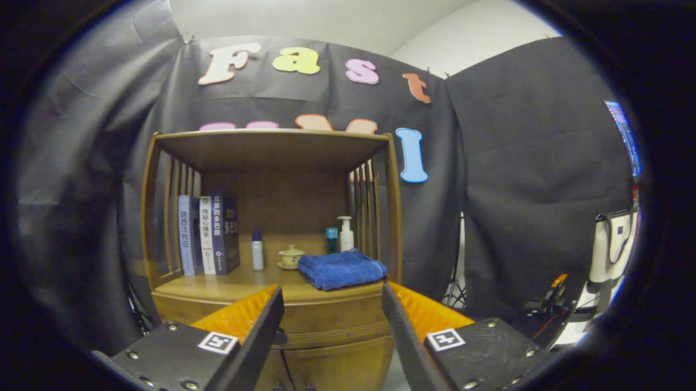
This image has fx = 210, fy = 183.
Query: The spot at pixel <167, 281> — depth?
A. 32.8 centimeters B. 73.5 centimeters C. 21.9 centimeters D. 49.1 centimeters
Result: A
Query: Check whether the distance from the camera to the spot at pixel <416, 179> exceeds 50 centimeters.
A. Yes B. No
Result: A
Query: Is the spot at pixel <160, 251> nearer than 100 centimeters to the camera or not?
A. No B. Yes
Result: B
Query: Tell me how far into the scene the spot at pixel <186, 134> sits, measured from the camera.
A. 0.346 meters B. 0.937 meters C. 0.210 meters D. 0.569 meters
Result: A
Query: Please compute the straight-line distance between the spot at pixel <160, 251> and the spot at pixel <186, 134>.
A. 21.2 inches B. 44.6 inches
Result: A
